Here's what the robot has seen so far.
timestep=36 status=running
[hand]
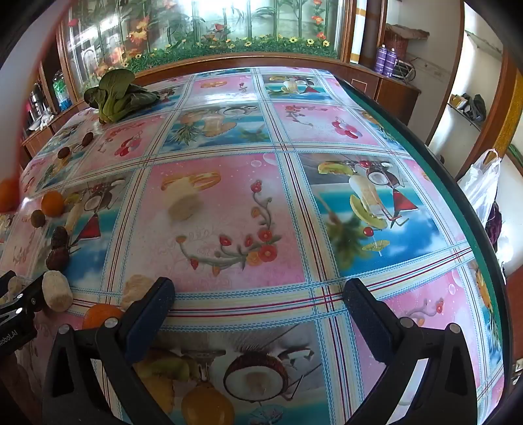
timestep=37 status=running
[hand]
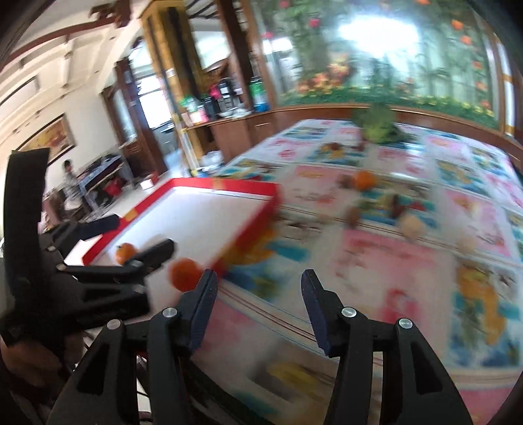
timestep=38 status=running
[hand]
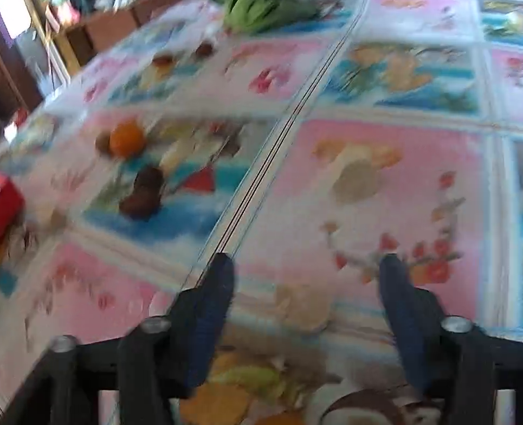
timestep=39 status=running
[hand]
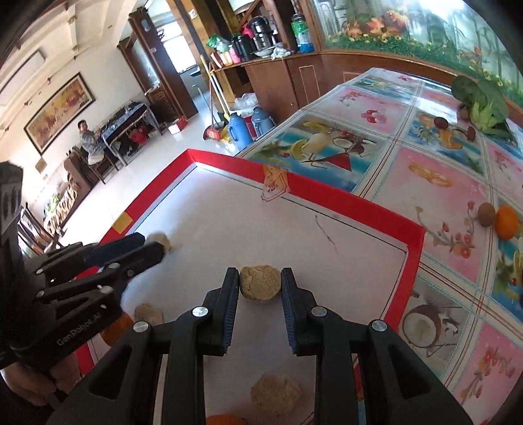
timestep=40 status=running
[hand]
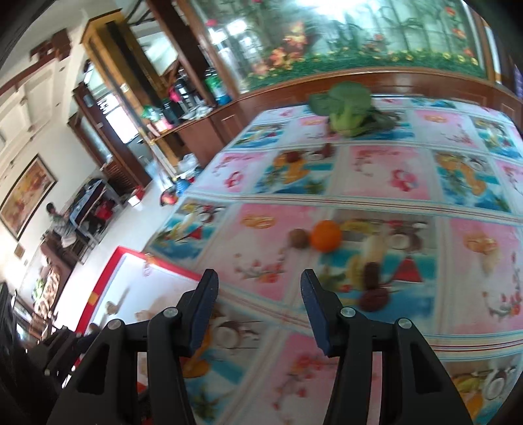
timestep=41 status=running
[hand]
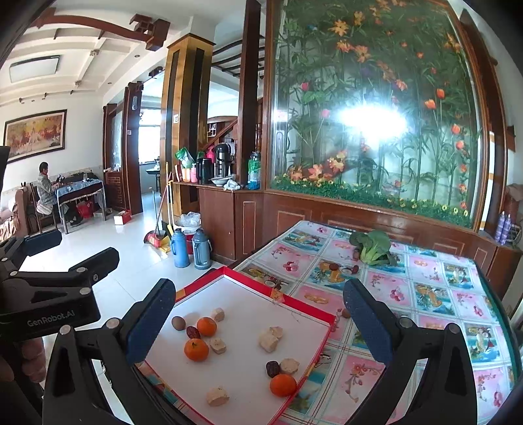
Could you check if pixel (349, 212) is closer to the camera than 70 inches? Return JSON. {"estimate": true}
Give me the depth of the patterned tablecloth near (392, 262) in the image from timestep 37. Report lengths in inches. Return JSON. {"estimate_in": 6.5}
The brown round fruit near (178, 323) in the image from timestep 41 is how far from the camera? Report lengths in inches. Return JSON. {"estimate_in": 10.8}
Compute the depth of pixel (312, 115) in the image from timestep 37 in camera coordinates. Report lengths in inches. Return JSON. {"estimate_in": 48.2}
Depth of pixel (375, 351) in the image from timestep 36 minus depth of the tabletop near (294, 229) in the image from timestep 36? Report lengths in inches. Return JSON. {"estimate_in": -2.8}
